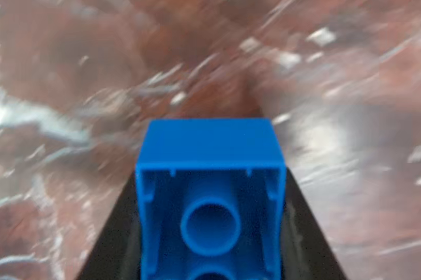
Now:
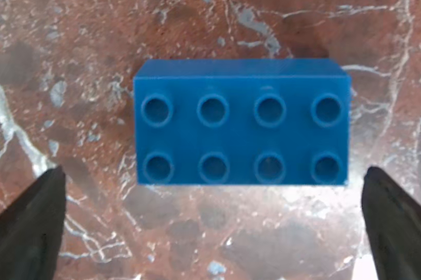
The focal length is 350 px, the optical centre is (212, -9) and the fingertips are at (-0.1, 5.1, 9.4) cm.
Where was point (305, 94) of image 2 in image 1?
out of view
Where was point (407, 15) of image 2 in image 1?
[46, 199]
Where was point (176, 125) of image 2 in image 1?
out of view
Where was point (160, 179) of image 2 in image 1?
out of view
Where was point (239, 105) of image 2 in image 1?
out of view
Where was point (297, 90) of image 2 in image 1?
out of view
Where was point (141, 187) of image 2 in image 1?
out of view
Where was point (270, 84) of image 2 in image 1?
out of view
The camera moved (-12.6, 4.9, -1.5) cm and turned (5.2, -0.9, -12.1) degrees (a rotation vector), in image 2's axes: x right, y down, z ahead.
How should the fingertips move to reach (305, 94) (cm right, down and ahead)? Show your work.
Match in image 1: out of view, so can't triangulate
Estimated depth: about 9.9 cm
Right of the camera = (x - centre x) * depth / focal length = (305 - 212) * 9.9 / 350 = 2.6 cm
Down from the camera = (y - centre y) * depth / focal length = (94 - (-9)) * 9.9 / 350 = 2.9 cm
From the fingertips = (right, down, depth) - fingertips = (2.6, 2.9, 9.9) - (-0.1, 5.1, 9.4) = (2.7, -2.2, 0.5) cm
Would closing now pinch that exact spot? no
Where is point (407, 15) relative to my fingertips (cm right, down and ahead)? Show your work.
Match in image 1: (46, 199)
Lens distortion: small
Without the rotation = (46, 199) rotated by (-5.2, 0.9, 12.1) degrees = (-1, 200)
Parallax in x = -1 - 407 = -408 px
Pixels from centre = -1 - 212 = -213 px
Depth = (focal length * move right - pixels from centre * move ahead) / parallax = (350 * (-12.6) - (-213) * (-1.5)) / (-408) = (-4410 - 319.5) / (-408) = -4729.5 / (-408) = 11.6 cm
Right of the camera = (x - centre x) * depth / focal length = (407 - 212) * 11.6 / 350 = 6.5 cm
Down from the camera = (y - centre y) * depth / focal length = (15 - (-9)) * 11.6 / 350 = 0.8 cm
From the fingertips = (right, down, depth) - fingertips = (6.5, 0.8, 11.6) - (-0.1, 5.1, 9.4) = (6.6, -4.3, 2.2) cm
Would closing now pinch that exact spot? no
